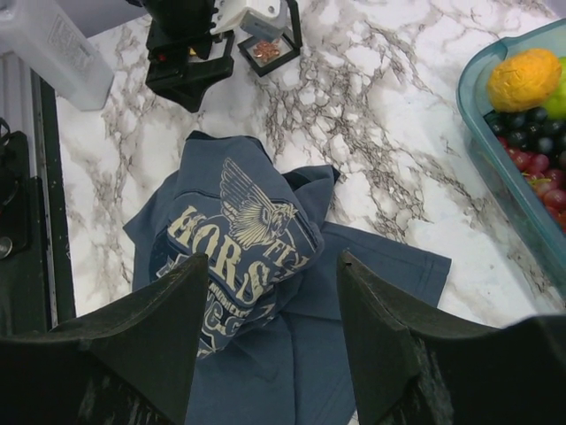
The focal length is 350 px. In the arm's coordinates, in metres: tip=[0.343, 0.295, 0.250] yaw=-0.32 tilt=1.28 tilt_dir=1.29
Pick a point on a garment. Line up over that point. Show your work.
Garment: at (271, 367)
Spot straight below the gripper: (308, 321)
Error right in the image ~ -0.036 m
Error up in the image ~ -0.044 m
Image right, in the arm's axes = (cos(yaw), sin(yaw)) = (cos(-0.32), sin(-0.32)) = (0.949, -0.315)
Image up, in the arm's axes = (-sin(yaw), cos(yaw)) = (0.315, 0.949)
Move = error right * image right + error up * image up = -0.036 * (0.949, -0.315) + (-0.044) * (0.315, 0.949) = (-0.048, -0.030) m
New position = tip + move = (0.343, 0.295) + (-0.048, -0.030) = (0.295, 0.265) m
Distance to move = sqrt((-0.048)**2 + (-0.030)**2) = 0.057 m
Lined up to begin with (within 0.02 m)? 0.057 >= 0.02, so no
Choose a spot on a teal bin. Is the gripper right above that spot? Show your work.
Teal bin: at (541, 234)
Spot straight below the gripper: (308, 321)
Error right in the image ~ 0.201 m
Error up in the image ~ 0.056 m
Image right, in the arm's axes = (cos(yaw), sin(yaw)) = (cos(-0.32), sin(-0.32)) = (0.949, -0.315)
Image up, in the arm's axes = (-sin(yaw), cos(yaw)) = (0.315, 0.949)
Move = error right * image right + error up * image up = 0.201 * (0.949, -0.315) + 0.056 * (0.315, 0.949) = (0.208, -0.010) m
New position = tip + move = (0.343, 0.295) + (0.208, -0.010) = (0.551, 0.285) m
Distance to move = sqrt(0.208**2 + (-0.010)**2) = 0.208 m
Lined up (within 0.02 m)? 0.208 >= 0.02, so no
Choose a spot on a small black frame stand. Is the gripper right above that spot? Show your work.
Small black frame stand: at (292, 37)
Spot straight below the gripper: (308, 321)
Error right in the image ~ -0.009 m
Error up in the image ~ 0.389 m
Image right, in the arm's axes = (cos(yaw), sin(yaw)) = (cos(-0.32), sin(-0.32)) = (0.949, -0.315)
Image up, in the arm's axes = (-sin(yaw), cos(yaw)) = (0.315, 0.949)
Move = error right * image right + error up * image up = -0.009 * (0.949, -0.315) + 0.389 * (0.315, 0.949) = (0.114, 0.372) m
New position = tip + move = (0.343, 0.295) + (0.114, 0.372) = (0.457, 0.667) m
Distance to move = sqrt(0.114**2 + 0.372**2) = 0.389 m
Lined up (within 0.02 m)? 0.389 >= 0.02, so no
